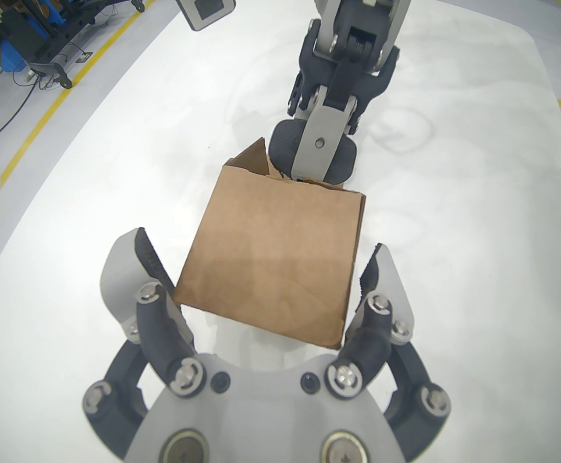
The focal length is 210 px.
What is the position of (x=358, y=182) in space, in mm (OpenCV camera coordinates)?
(90, -52, 206)

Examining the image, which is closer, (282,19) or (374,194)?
(374,194)

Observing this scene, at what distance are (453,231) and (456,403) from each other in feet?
0.46

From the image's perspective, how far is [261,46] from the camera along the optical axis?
28.4cm

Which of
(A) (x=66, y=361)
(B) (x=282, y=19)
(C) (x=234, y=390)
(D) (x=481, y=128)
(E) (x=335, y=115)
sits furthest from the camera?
(B) (x=282, y=19)

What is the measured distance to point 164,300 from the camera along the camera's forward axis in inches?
3.23

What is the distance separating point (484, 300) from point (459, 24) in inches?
16.76

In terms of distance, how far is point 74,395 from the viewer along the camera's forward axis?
0.515 ft

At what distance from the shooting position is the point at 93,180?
23.0 centimetres

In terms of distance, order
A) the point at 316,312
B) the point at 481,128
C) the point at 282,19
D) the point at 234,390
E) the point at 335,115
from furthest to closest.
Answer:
1. the point at 282,19
2. the point at 481,128
3. the point at 335,115
4. the point at 316,312
5. the point at 234,390

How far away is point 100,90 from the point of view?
4.224 feet

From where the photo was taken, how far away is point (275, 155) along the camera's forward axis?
145mm

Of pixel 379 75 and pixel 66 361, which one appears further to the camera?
pixel 66 361

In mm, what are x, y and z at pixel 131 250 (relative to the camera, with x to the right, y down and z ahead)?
(-60, 7, 91)

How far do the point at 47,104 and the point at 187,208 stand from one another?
2.07 metres

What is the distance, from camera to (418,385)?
0.07 meters

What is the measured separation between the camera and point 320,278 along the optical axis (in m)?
0.09

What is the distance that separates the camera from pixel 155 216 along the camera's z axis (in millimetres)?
209

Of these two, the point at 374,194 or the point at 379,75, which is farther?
the point at 374,194

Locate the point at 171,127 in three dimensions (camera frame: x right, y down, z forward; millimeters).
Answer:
(-117, -129, 247)

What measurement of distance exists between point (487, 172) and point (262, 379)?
28.8 centimetres

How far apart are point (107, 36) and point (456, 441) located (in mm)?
2710

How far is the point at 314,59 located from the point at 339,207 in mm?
77
